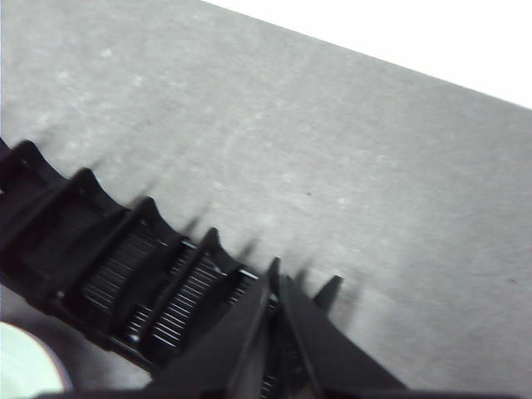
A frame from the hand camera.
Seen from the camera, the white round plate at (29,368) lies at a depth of 29.7 centimetres.
